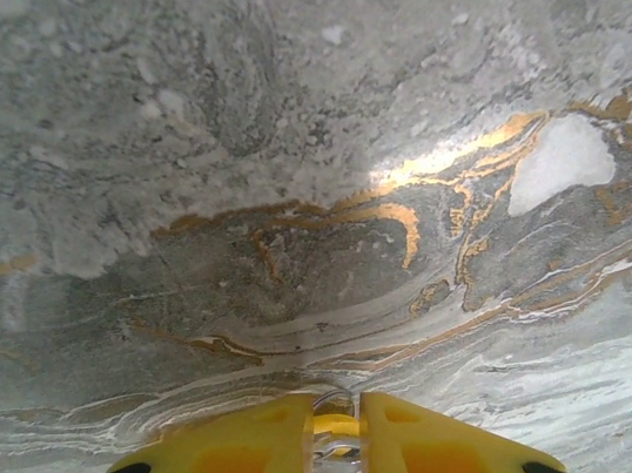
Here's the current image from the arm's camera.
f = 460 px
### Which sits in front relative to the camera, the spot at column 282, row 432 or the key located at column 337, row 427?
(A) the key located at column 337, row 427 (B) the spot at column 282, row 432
B

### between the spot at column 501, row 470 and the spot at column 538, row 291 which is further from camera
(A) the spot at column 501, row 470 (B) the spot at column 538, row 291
B

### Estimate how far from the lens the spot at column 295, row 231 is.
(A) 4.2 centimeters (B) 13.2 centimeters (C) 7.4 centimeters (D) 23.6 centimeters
C

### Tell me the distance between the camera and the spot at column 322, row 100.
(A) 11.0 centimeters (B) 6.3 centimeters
B

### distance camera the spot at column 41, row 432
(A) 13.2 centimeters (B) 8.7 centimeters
B

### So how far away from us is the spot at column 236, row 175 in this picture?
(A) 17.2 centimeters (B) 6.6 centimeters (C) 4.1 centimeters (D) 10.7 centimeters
B

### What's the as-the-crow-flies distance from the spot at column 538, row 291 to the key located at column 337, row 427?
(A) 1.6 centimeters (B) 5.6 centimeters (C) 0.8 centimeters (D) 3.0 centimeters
B

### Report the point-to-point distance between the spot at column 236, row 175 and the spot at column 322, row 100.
1.6 centimeters

